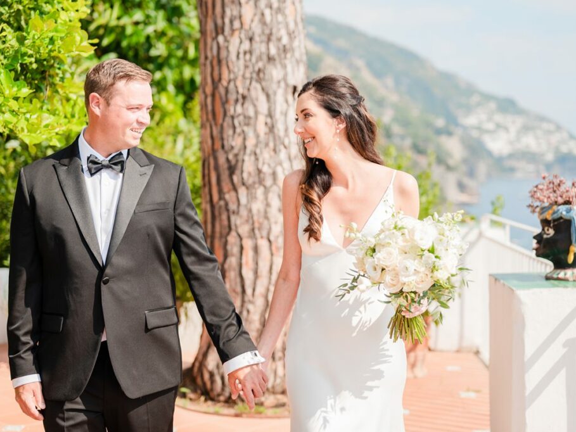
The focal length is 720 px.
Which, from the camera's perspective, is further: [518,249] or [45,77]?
[518,249]

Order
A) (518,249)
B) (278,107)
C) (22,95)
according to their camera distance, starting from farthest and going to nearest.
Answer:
1. (518,249)
2. (278,107)
3. (22,95)

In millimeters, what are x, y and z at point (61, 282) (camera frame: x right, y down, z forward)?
(-803, 234, 2560)

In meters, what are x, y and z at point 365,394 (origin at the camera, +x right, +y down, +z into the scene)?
(0.31, 0.70, 2.84)

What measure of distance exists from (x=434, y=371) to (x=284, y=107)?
3.07 m

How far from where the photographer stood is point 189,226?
2749 mm

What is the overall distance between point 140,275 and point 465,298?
217 inches

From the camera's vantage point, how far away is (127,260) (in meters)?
2.58

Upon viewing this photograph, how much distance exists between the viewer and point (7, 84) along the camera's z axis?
3.16 metres

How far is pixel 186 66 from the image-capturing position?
8713 millimetres

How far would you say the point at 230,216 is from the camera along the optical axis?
17.4 feet

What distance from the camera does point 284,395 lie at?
5.43 metres

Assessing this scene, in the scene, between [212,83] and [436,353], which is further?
[436,353]

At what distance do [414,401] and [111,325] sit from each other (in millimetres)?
3798

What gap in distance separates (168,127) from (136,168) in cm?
606

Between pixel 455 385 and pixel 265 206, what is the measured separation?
249 centimetres

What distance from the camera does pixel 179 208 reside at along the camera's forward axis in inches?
107

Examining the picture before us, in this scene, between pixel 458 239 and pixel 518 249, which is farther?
pixel 518 249

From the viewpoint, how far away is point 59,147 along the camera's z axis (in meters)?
7.57

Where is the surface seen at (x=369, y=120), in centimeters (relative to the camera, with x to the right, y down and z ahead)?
(36, -42, 315)

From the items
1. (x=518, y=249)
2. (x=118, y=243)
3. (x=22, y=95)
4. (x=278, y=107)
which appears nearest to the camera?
(x=118, y=243)

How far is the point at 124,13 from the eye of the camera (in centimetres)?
836

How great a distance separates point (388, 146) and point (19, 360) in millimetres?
6126
